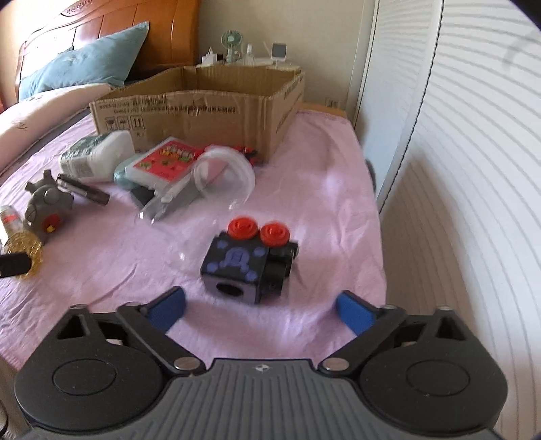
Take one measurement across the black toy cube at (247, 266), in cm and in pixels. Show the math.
Real size ≈ 3.9 cm
Endpoints: (239, 299), (255, 236)
Apparent size = √((255 − 239)² + (299 − 236)²) = 65 px
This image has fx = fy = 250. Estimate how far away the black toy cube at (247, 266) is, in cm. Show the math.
Depth = focal length × real size ÷ apparent size = 250 × 3.9 ÷ 65 = 15.0 cm
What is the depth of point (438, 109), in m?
0.35
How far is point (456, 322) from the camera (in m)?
0.07
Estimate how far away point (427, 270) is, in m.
0.37
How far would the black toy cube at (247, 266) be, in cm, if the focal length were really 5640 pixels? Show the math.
Depth = focal length × real size ÷ apparent size = 5640 × 3.9 ÷ 65 = 338.4 cm
